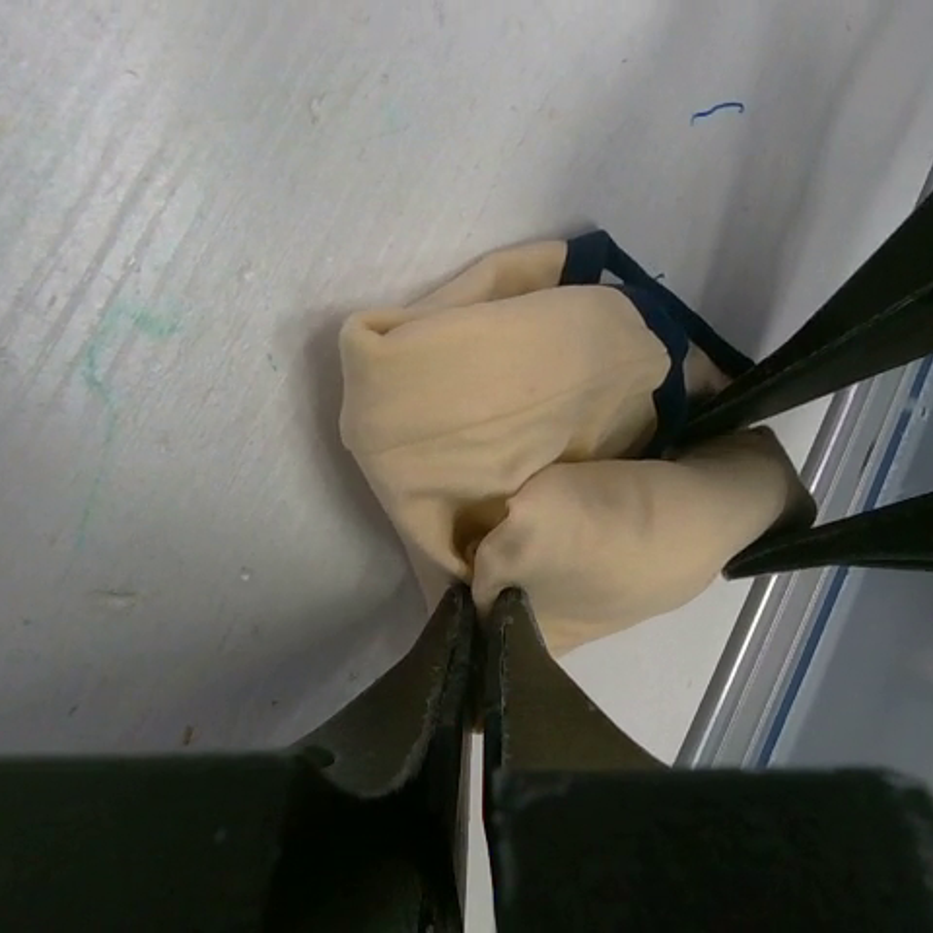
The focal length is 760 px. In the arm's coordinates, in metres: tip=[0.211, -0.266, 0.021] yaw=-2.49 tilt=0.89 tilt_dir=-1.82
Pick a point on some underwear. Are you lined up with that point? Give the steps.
Underwear: at (541, 467)
Where the gripper would land, going straight down: (447, 574)
Offset right in the image ≈ 0.009 m
Offset up in the image ≈ 0.026 m
Image right, in the arm's axes = (cos(yaw), sin(yaw)) = (cos(-2.49), sin(-2.49)) = (-0.795, -0.606)
Image up, in the arm's axes = (-sin(yaw), cos(yaw)) = (0.606, -0.795)
Move = offset right × image right + offset up × image up = 0.009 × (-0.795, -0.606) + 0.026 × (0.606, -0.795) = (0.009, -0.026) m
New position = tip + move = (0.211, -0.266) + (0.009, -0.026) = (0.220, -0.292) m
Length of the move = √(0.009² + (-0.026)²) = 0.028 m
Lined up (within 0.02 m)? 0.028 ≥ 0.02, so no
